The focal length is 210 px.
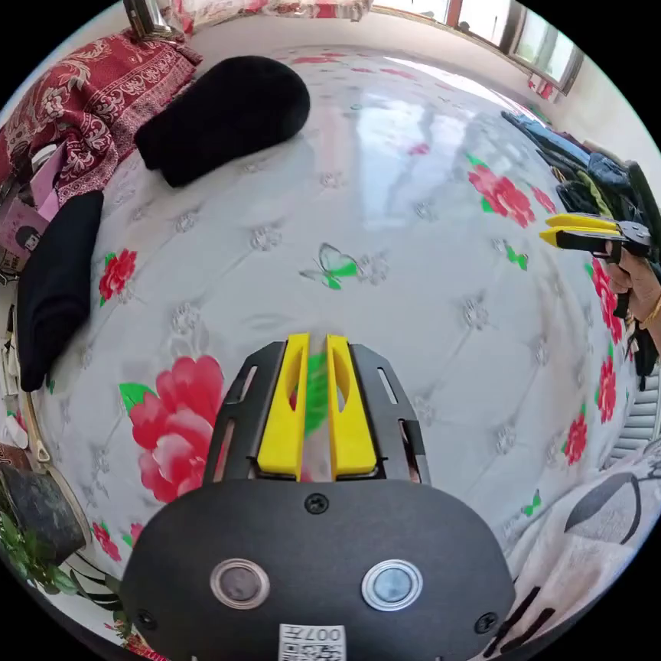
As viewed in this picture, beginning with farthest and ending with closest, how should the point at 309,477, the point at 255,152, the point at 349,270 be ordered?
the point at 255,152 → the point at 349,270 → the point at 309,477

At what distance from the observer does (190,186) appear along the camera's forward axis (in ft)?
0.760

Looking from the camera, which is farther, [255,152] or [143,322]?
[255,152]

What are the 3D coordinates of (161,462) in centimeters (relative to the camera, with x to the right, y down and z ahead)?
(-17.2, 13.4, 15.0)

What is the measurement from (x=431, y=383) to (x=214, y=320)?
8.13 inches

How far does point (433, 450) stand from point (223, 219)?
325 mm

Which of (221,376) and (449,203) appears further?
(449,203)

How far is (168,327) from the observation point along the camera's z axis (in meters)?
0.181

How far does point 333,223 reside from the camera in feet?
0.696

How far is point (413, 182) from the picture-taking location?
23.5 centimetres

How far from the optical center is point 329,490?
0.048m

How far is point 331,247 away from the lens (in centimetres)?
20.4

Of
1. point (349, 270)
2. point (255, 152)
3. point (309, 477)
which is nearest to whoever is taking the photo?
point (309, 477)

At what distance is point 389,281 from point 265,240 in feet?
0.429

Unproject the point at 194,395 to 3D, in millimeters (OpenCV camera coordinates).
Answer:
(-124, 60, 167)

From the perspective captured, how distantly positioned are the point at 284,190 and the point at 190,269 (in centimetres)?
14.3

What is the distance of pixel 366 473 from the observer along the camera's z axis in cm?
6.1

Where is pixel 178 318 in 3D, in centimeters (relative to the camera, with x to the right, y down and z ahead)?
(-15.3, -1.3, 18.3)

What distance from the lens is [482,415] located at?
0.556ft

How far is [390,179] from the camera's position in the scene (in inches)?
9.22

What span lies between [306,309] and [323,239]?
0.077 m

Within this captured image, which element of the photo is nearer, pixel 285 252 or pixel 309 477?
pixel 309 477

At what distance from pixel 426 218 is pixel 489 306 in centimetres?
12.2
